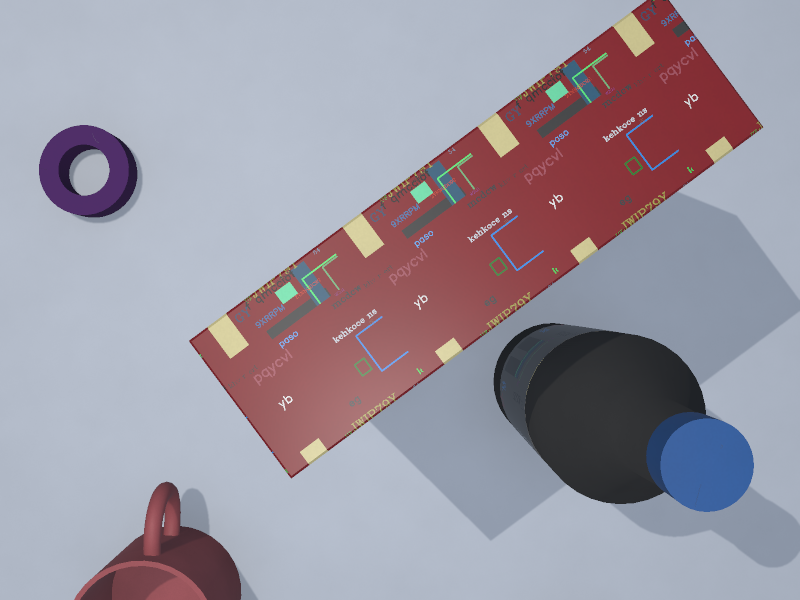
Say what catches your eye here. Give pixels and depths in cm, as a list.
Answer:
- box (475, 234): 31.5 cm
- bottle (619, 418): 35.5 cm

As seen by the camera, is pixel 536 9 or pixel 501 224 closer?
pixel 501 224

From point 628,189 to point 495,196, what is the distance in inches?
1.79

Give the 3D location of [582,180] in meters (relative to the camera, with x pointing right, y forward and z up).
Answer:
(0.062, 0.315, 0.041)

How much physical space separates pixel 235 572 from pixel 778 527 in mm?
351

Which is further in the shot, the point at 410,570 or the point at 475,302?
the point at 410,570

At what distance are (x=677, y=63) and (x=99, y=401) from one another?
42.9cm

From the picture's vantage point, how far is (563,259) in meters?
0.32

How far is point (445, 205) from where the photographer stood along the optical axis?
315 millimetres

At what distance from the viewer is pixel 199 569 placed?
537mm

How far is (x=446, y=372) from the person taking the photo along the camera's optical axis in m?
0.60

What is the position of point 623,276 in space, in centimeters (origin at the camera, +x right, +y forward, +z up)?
(14.5, 59.6, 1.5)

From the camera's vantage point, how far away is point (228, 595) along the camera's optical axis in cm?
55.9

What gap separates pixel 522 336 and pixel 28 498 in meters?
0.33

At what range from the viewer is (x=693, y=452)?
295 millimetres

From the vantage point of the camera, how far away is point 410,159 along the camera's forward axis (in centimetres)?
59.6

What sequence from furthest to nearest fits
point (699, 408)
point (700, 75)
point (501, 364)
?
point (501, 364), point (699, 408), point (700, 75)

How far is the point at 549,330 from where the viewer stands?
0.52 meters
